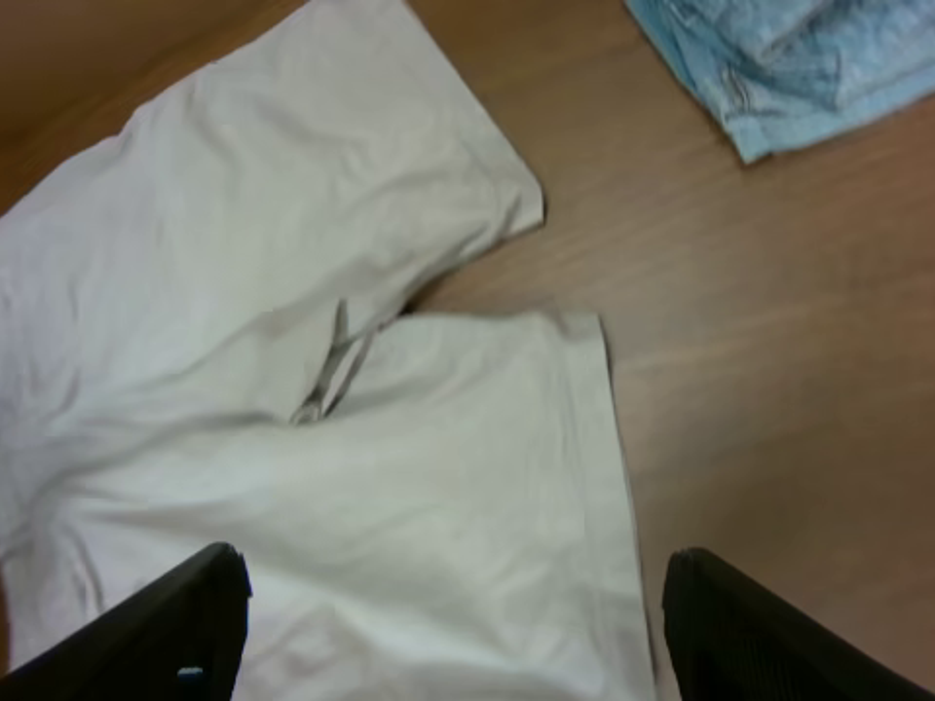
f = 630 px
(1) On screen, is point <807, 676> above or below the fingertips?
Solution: Point <807, 676> appears below the fingertips in the photo.
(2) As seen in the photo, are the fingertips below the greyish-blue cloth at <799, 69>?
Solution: Yes.
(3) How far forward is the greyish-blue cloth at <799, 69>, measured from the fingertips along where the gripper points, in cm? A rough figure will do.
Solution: The forward distance from the fingertips along the approach axis to the greyish-blue cloth at <799, 69> is 33 cm.
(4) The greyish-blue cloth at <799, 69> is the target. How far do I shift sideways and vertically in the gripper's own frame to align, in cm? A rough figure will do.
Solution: The alignment correction needed for the greyish-blue cloth at <799, 69> in the gripper frame is 20 cm to the right and 7 cm up.
